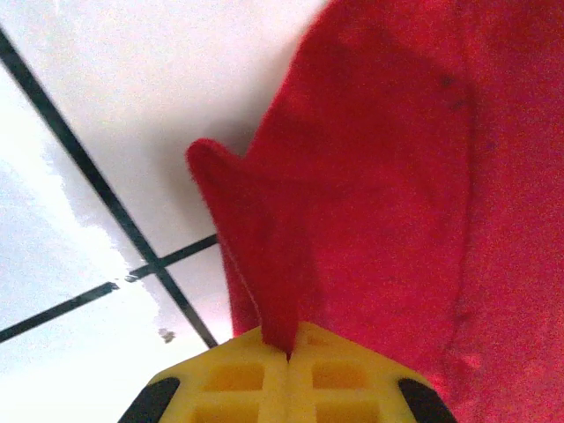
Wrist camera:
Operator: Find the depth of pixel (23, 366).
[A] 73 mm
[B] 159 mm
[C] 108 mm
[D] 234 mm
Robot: C
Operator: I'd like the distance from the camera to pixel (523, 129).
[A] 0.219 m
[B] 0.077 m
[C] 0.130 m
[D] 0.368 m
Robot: C
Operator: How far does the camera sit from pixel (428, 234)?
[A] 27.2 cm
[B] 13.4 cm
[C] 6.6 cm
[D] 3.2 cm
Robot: B
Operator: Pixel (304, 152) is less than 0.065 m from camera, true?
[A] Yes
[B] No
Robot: B
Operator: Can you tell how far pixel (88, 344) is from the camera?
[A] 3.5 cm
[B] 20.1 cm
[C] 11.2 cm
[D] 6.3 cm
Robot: C
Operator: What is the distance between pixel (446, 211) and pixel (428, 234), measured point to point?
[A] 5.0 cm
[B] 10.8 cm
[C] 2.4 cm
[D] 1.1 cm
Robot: D
